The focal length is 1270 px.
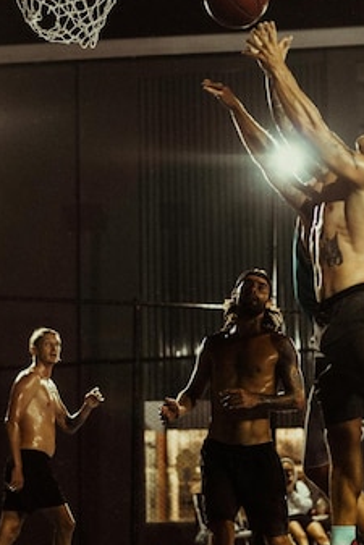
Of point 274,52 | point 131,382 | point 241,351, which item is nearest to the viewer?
point 274,52

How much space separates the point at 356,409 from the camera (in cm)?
625

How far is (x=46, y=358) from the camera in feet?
37.2

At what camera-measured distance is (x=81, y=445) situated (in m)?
17.5

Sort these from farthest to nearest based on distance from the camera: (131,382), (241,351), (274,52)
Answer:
(131,382), (241,351), (274,52)

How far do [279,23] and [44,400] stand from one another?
11.3 m

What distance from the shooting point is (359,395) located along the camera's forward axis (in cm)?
625

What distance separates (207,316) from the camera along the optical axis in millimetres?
17946

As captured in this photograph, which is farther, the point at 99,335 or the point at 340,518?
the point at 99,335

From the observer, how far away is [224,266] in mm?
18420

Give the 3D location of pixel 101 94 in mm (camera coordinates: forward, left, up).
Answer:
(18636, 1178, 2597)

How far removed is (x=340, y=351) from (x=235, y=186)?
1251 cm

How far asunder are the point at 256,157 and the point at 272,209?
11.7 metres

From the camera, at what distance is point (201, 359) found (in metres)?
8.21

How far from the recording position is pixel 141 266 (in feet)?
59.8

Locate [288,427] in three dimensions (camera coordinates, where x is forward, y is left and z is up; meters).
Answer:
(18.46, -1.56, -2.27)

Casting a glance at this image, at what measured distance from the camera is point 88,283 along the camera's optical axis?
18.0m

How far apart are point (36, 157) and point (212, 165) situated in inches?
101

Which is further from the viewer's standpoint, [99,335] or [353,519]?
[99,335]

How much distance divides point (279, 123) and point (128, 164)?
1203cm

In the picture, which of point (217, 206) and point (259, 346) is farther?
point (217, 206)

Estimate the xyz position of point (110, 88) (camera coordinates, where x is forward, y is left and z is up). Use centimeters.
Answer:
(1871, 104, 270)

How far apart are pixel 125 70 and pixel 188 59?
95cm
